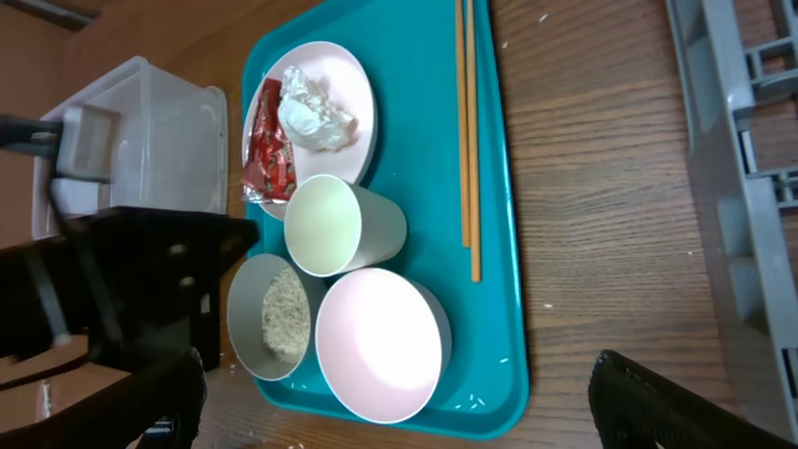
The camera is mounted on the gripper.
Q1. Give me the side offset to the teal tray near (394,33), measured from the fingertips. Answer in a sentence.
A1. Measured left/right from the fingertips, the teal tray near (394,33) sits 0.3 cm to the left.

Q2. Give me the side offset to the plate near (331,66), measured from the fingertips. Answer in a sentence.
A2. Measured left/right from the fingertips, the plate near (331,66) sits 6.8 cm to the left.

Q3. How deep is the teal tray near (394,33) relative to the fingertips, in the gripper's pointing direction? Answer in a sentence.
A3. The forward distance from the fingertips along the approach axis to the teal tray near (394,33) is 35.1 cm.

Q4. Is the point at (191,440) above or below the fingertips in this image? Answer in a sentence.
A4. The point at (191,440) appears below the fingertips in the image.

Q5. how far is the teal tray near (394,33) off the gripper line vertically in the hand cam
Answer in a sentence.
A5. Relative to where the jaws point in the wrist view, the teal tray near (394,33) is 7.6 cm up.

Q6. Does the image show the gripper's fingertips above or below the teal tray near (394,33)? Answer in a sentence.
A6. The gripper's fingertips appear below the teal tray near (394,33) in the image.

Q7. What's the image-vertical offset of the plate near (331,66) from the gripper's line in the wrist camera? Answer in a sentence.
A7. In the wrist view, the vertical jog that puts the tool tip in line with the plate near (331,66) is 4.5 cm up.

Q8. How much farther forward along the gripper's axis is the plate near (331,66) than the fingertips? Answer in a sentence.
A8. For the fingertips to be even with the plate near (331,66), the arm must advance 36.8 cm.

